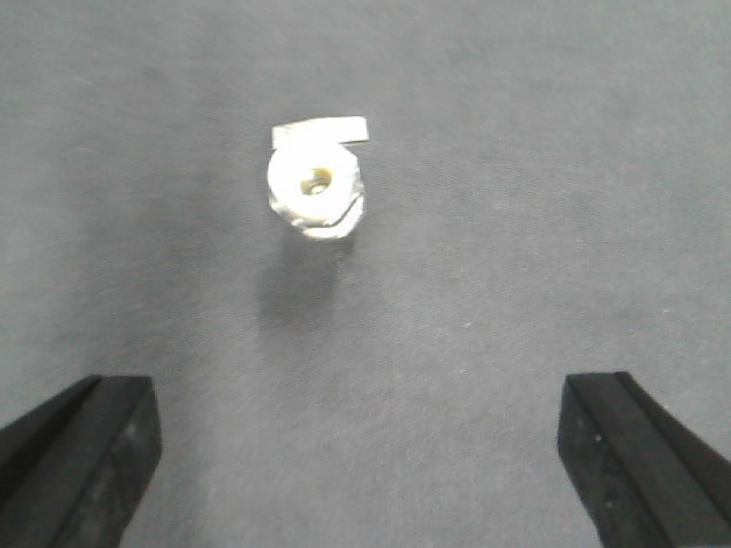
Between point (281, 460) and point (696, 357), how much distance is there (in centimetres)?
23.4

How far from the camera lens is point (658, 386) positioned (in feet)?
1.06

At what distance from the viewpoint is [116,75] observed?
32.4cm

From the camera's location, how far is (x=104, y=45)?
325mm

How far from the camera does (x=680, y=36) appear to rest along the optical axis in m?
0.33

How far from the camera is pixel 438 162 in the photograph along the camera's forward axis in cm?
32.5

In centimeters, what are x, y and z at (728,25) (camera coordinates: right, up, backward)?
(21.1, 14.5, -33.2)

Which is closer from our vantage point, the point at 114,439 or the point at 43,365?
the point at 114,439

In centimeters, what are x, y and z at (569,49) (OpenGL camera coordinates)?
(11.8, 13.0, -33.0)

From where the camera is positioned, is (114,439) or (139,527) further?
(139,527)

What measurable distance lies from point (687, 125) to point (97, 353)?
35.4 cm

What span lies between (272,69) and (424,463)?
23.6cm

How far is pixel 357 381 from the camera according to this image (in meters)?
0.32

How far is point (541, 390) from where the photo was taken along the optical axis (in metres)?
0.32

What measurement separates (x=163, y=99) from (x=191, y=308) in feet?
0.40

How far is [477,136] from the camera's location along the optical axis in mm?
326

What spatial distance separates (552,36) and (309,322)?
8.50 inches

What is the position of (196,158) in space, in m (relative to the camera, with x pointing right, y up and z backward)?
(-0.096, 0.065, -0.321)

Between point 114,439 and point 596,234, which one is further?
point 596,234

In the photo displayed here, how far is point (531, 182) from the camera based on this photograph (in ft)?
1.07

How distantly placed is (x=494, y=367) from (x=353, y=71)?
18.5 centimetres
